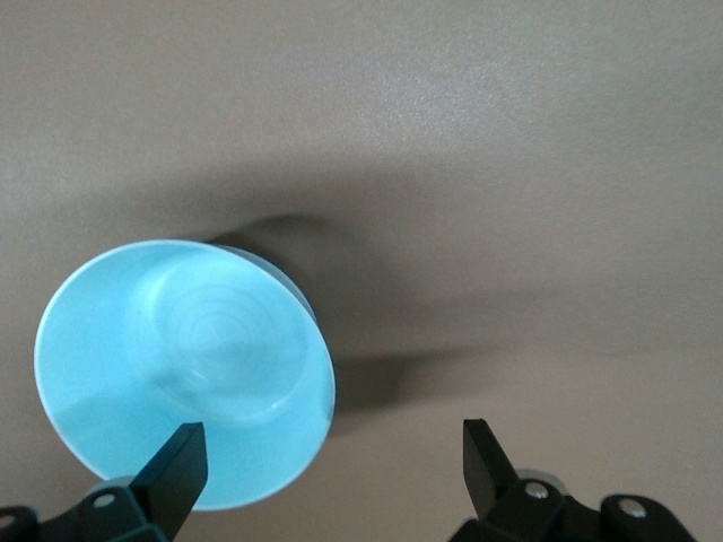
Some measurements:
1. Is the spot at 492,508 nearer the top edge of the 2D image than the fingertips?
No.
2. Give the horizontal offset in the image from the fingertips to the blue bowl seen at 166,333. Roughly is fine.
From here, 9 centimeters left.
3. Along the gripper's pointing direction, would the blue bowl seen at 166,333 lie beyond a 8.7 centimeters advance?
No
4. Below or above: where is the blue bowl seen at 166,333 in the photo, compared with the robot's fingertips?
In the photo, the blue bowl seen at 166,333 is above the robot's fingertips.
